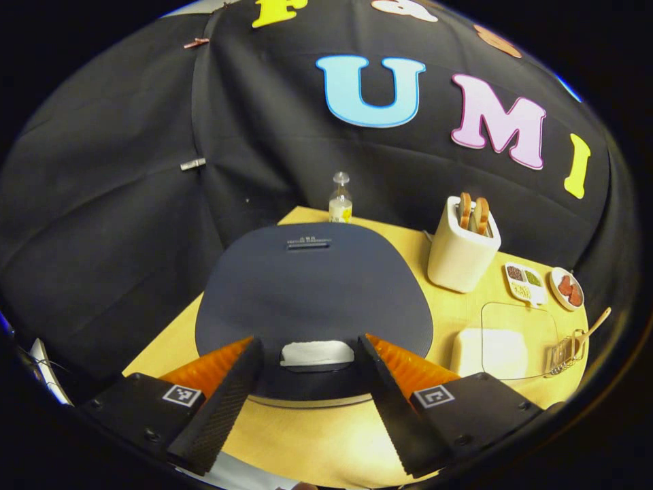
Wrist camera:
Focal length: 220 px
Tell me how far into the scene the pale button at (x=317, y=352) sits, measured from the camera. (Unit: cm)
14.8 cm
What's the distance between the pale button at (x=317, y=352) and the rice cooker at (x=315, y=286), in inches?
2.9 in
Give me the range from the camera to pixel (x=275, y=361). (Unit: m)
0.141 m
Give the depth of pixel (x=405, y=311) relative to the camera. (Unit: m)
0.180 m
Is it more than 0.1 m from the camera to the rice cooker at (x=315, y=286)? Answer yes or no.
yes
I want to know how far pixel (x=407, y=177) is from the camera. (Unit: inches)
23.1 in
